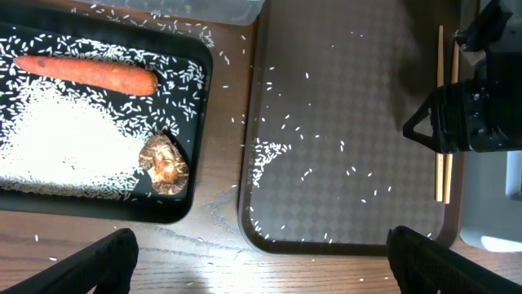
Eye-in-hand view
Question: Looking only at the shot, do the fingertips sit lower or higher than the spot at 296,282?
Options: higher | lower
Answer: higher

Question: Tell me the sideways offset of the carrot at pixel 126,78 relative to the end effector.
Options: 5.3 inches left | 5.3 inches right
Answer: 5.3 inches left

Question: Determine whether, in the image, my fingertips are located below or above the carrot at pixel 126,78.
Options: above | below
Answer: below

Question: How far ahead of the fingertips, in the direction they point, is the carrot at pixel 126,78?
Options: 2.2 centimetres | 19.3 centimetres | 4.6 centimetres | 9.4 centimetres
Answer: 19.3 centimetres

